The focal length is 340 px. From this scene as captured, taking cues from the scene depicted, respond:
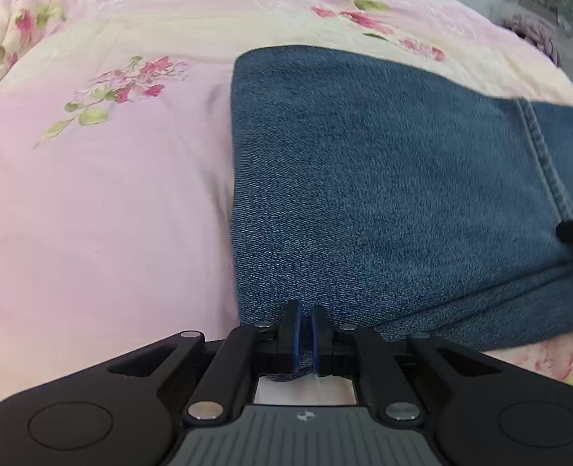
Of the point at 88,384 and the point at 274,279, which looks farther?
the point at 274,279

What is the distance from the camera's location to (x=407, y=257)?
17.2 cm

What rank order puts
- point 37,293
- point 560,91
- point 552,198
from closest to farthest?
1. point 37,293
2. point 552,198
3. point 560,91

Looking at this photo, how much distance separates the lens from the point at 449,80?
0.861 feet

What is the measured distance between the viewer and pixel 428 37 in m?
0.395

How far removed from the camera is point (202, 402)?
6.4 cm

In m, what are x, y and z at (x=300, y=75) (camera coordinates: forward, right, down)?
(0.230, 0.009, -0.118)

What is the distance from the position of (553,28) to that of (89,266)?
2574mm

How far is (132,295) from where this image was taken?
0.159 metres

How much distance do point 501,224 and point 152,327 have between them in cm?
22.0

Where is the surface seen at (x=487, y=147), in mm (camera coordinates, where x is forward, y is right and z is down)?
(231, 163, -71)

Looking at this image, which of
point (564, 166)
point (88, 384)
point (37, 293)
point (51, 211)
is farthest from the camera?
point (564, 166)

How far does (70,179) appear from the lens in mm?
198

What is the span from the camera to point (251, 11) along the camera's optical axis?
38.4cm

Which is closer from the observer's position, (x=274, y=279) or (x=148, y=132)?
(x=274, y=279)

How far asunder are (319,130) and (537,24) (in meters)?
2.038

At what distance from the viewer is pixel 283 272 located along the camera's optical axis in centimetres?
16.2

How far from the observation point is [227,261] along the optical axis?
176mm

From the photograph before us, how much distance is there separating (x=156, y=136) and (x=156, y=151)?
1.8 cm

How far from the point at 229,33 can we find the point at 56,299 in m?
0.329

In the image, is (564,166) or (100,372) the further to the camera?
(564,166)

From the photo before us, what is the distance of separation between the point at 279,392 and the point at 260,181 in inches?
4.46

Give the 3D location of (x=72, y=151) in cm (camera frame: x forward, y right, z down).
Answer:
(21.3, -16.5, -6.2)
